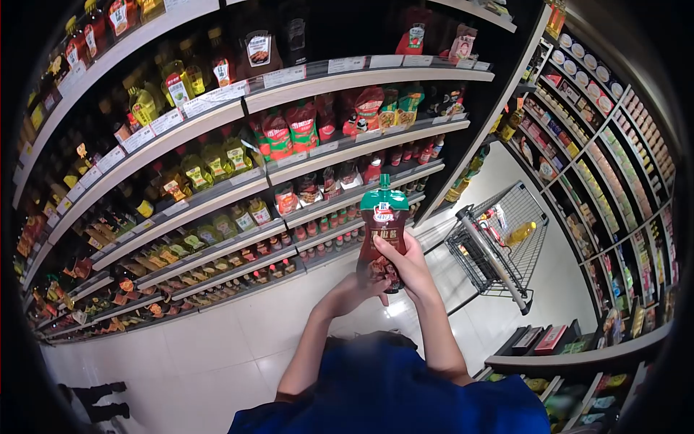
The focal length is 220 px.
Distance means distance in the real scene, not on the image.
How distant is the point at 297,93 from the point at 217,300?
153.5cm

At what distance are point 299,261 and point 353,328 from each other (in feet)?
1.927

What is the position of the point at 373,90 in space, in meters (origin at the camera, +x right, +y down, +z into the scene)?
(0.062, -0.351, 0.564)

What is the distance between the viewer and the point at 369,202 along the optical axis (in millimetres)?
357

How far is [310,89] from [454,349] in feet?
2.026

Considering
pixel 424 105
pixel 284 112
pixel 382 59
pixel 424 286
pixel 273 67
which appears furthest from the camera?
pixel 424 105

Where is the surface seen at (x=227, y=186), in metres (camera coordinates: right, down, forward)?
(-0.372, -0.081, 0.588)

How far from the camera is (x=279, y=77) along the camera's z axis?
0.393m

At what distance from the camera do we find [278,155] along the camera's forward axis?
0.612m

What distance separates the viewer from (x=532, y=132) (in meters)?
2.260

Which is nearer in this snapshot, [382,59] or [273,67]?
[273,67]

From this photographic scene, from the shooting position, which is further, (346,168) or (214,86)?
(346,168)

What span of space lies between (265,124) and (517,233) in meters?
1.539

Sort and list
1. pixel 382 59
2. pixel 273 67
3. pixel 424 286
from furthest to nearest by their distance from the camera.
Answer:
1. pixel 382 59
2. pixel 273 67
3. pixel 424 286

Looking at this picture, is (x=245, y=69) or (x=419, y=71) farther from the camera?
(x=419, y=71)

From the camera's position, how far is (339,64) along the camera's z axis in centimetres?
43.0

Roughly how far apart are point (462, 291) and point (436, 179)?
3.295 ft

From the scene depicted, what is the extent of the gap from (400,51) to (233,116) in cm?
46.6

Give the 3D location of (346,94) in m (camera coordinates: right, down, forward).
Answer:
(-0.015, -0.365, 0.614)

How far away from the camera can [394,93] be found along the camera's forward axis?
2.106ft

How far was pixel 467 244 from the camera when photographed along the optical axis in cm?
108.0

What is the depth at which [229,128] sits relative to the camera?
0.471 meters

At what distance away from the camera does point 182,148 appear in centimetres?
43.0
